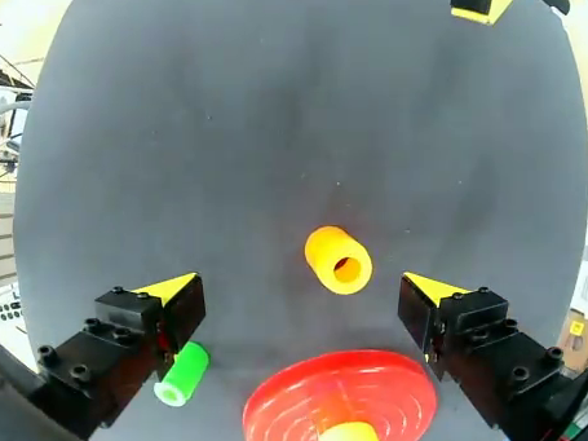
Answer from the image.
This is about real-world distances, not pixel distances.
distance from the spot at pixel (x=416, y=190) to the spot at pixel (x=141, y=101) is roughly 21 cm
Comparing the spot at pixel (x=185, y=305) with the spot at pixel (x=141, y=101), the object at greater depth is the spot at pixel (x=141, y=101).
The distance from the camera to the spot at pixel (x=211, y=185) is 17 cm.
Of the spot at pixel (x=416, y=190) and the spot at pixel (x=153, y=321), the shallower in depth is the spot at pixel (x=153, y=321).
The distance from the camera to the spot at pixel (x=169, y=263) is 18 cm.
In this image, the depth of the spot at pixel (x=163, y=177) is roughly 17 cm.
